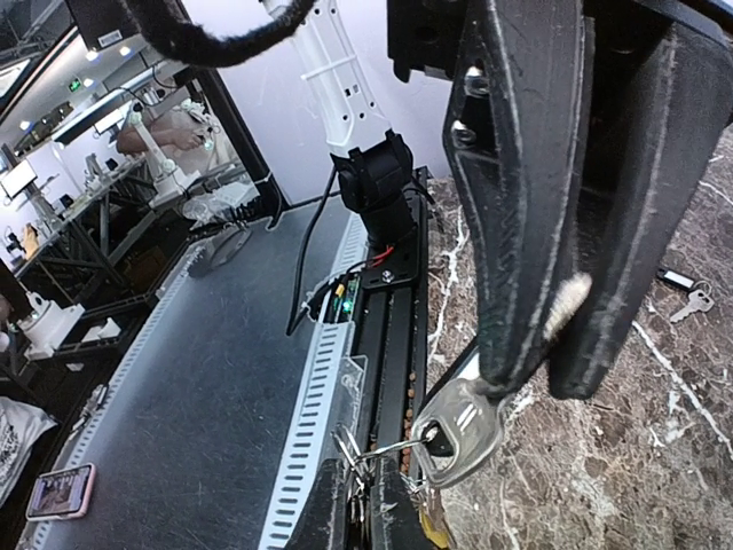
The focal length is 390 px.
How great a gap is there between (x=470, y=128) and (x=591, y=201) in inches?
1.77

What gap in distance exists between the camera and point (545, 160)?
5.7cm

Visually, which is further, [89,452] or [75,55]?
[75,55]

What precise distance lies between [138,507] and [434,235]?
48.0 cm

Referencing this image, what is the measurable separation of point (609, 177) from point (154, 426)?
0.50 metres

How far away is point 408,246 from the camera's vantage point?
486mm

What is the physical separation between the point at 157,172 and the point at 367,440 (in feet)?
3.85

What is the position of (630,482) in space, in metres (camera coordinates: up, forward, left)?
(-0.139, 0.193, -0.185)

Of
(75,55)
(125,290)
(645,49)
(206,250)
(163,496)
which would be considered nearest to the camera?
(645,49)

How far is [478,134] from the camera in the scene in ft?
0.32

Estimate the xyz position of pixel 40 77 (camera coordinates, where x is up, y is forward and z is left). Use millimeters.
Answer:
(2445, 3322, 3889)

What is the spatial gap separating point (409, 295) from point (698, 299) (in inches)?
11.92

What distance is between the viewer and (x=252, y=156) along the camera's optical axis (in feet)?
2.25

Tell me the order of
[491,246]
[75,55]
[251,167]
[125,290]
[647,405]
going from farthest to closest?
[75,55]
[125,290]
[251,167]
[647,405]
[491,246]

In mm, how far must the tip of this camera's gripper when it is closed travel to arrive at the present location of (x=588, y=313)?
69

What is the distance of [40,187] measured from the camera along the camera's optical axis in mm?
2453

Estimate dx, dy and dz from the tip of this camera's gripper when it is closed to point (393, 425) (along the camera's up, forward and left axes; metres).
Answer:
(-0.074, 0.218, -0.031)

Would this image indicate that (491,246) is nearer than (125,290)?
Yes

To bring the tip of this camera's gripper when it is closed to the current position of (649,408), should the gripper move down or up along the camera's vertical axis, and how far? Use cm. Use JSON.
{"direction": "down", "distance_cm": 4.7}

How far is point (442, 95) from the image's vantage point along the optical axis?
58.7cm

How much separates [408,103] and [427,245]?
27.4 centimetres

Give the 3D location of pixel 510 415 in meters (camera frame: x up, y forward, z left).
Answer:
(-0.109, 0.276, -0.120)

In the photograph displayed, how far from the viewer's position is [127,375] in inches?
20.47

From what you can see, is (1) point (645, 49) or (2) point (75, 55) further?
(2) point (75, 55)

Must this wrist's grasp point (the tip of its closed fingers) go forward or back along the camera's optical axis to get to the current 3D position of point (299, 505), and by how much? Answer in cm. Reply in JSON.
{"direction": "forward", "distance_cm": 18.4}

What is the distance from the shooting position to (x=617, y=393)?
246mm

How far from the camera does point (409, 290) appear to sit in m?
0.44
